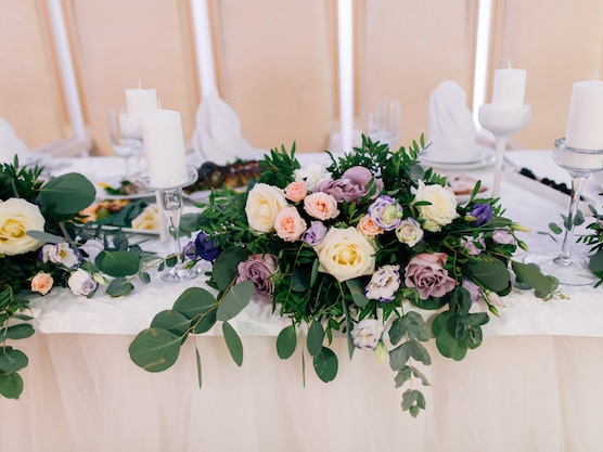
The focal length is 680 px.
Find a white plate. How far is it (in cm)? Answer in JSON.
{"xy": [463, 165], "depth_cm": 170.7}
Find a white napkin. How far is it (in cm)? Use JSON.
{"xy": [450, 126], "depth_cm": 174.3}
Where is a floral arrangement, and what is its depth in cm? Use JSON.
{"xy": [350, 263], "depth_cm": 91.3}
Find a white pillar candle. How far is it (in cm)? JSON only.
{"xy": [164, 147], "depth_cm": 104.0}
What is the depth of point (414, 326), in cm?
94.6
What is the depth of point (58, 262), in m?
1.016
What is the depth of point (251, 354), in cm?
106.0
